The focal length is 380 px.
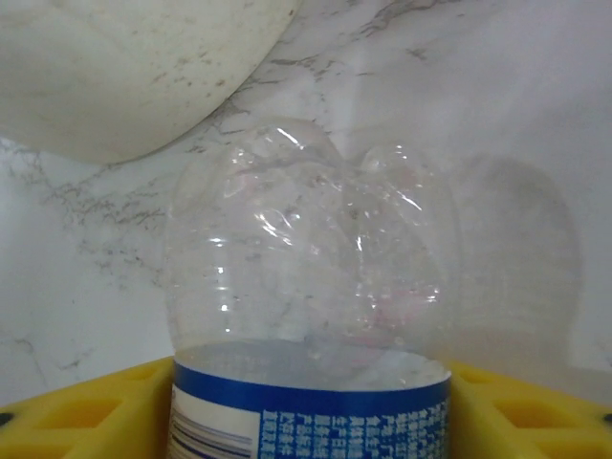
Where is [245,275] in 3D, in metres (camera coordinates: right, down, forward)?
(-0.021, 0.015, 0.132)

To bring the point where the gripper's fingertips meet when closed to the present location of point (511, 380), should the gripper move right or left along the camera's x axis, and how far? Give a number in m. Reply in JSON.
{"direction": "right", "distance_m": 0.042}

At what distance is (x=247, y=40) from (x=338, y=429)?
127mm

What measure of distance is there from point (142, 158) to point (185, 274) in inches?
2.52

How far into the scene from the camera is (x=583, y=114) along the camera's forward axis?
0.09 m

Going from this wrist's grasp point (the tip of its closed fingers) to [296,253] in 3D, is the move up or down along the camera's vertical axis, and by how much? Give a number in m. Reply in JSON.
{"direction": "up", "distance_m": 0.029}

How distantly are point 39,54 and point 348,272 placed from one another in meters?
0.11

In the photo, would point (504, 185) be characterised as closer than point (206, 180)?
Yes

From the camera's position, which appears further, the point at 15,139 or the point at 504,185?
the point at 15,139

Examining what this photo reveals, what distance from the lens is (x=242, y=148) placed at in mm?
145

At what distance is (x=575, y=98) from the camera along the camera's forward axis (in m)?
0.10

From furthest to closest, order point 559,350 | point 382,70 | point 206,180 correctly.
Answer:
point 206,180
point 382,70
point 559,350

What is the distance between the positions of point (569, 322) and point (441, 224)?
0.04 m

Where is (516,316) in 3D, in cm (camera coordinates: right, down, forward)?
(5.2, 2.1, 9.2)

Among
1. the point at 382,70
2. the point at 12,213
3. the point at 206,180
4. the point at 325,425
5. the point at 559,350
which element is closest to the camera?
the point at 325,425

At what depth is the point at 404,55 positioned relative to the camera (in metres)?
0.12

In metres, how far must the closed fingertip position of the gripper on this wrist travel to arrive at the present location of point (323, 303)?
0.03

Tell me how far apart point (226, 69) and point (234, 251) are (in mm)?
67

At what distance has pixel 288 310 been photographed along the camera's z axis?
4.79 inches

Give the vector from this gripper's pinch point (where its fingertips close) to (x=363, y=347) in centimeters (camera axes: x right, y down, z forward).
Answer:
(1.6, -0.3, 1.5)

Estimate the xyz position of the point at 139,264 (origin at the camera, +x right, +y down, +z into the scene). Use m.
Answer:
(-0.071, 0.013, 0.159)

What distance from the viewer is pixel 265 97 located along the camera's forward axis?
14.5cm

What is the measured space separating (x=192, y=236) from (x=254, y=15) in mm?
83

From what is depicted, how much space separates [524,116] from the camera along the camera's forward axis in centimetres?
10.0

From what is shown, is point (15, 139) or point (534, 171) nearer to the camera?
point (534, 171)

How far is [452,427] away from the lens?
76 millimetres

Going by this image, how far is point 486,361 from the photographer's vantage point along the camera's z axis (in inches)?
3.67
